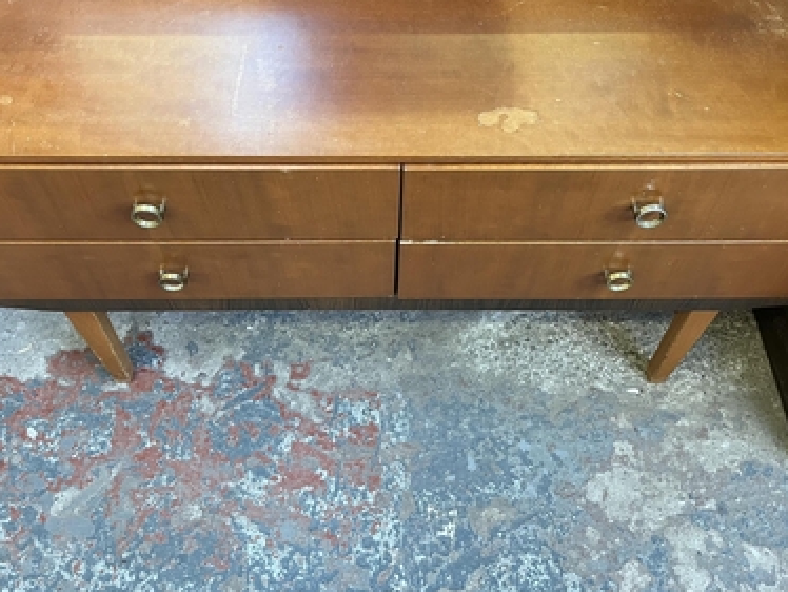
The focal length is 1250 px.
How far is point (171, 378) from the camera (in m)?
1.91
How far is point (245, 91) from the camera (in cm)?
144.6
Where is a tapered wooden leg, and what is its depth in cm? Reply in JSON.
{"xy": [104, 342], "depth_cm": 179.0}
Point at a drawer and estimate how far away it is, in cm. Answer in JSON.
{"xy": [647, 184], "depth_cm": 144.5}
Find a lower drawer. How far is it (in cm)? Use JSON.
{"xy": [173, 262], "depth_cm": 156.4}
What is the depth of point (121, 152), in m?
1.40
